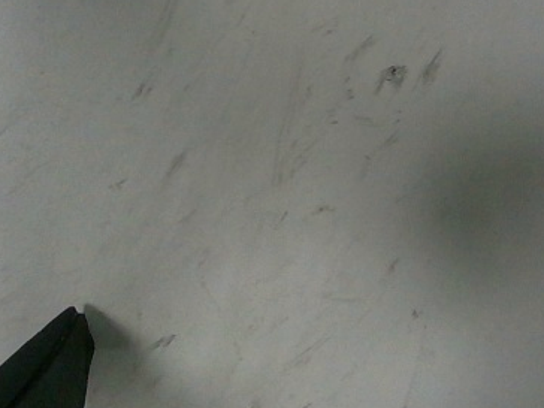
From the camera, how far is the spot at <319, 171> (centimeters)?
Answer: roughly 10 centimeters
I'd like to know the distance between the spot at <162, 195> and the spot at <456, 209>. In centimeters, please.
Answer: roughly 5 centimeters
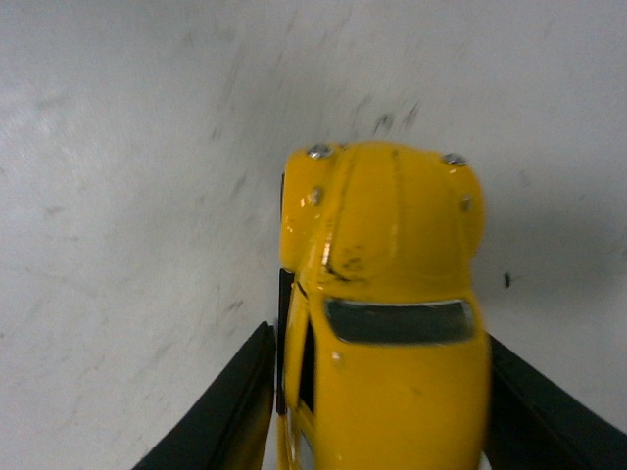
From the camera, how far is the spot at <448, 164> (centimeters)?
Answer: roughly 8 centimeters
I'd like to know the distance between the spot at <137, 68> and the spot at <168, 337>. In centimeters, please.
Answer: roughly 7 centimeters
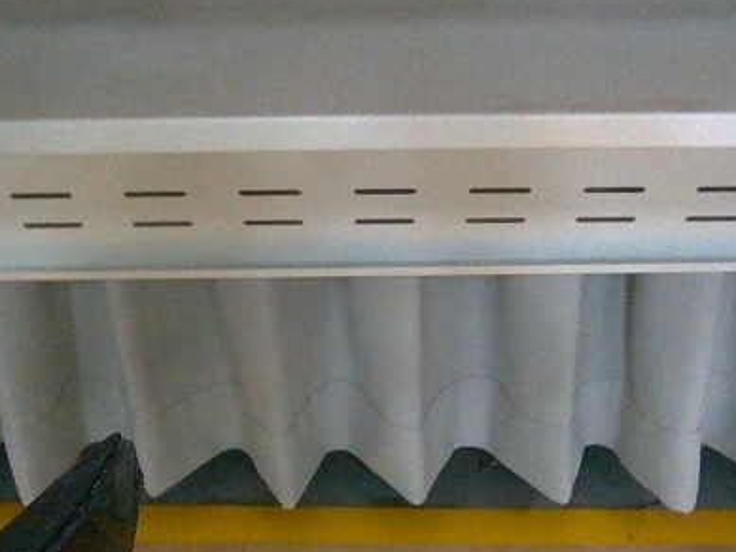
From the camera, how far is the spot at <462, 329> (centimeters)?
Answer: roughly 76 centimeters
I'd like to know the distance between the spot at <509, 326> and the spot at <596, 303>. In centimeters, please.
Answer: roughly 9 centimeters
